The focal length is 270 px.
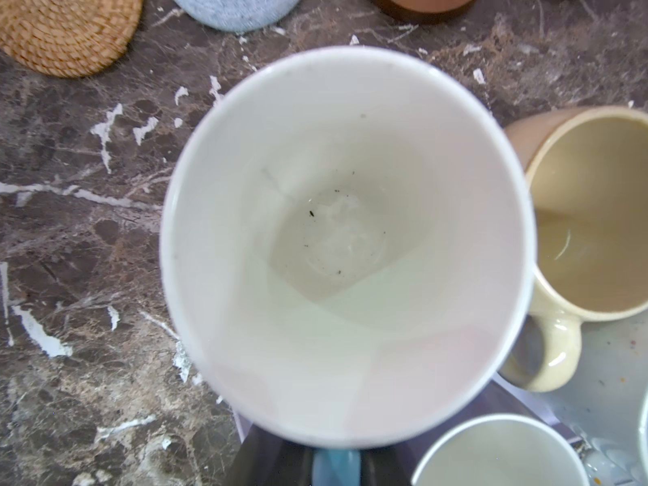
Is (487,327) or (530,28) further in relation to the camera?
(530,28)

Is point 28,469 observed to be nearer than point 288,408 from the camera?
No

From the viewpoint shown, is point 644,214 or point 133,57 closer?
point 644,214

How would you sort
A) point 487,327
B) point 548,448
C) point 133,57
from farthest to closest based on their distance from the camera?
1. point 133,57
2. point 548,448
3. point 487,327

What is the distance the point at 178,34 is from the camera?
0.195 meters

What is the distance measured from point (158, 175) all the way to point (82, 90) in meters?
0.075

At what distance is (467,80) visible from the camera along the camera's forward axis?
0.647ft

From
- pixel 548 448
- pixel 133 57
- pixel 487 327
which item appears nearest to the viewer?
pixel 487 327

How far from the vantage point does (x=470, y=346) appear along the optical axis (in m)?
0.064

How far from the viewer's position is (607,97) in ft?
0.652

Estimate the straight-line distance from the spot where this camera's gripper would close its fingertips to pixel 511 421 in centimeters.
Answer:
9.3

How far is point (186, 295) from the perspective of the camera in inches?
2.47

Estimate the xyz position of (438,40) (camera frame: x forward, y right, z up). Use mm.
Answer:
(196, 85, 139)

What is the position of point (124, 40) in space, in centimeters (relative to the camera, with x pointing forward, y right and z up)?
(19.0, -13.6, 12.9)

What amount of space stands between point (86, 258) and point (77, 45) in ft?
0.445

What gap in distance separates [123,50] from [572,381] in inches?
13.11

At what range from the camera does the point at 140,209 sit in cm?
19.9

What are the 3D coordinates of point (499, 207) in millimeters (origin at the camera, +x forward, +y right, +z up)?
(60, 40, 8)

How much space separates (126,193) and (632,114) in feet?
0.929

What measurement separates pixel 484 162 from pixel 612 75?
0.830 ft

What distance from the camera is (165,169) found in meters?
0.198

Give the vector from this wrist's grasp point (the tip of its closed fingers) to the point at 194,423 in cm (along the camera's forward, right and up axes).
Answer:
(11.1, -9.8, -7.4)

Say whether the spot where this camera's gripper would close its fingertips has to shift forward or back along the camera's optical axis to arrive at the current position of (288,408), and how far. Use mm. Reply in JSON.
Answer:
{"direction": "back", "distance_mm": 29}

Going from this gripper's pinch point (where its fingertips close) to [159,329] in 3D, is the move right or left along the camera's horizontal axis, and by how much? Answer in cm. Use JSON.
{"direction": "left", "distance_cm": 12.1}

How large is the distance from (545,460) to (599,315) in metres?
0.073

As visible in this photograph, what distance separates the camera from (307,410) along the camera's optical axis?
0.218 ft

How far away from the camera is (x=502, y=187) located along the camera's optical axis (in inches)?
2.28
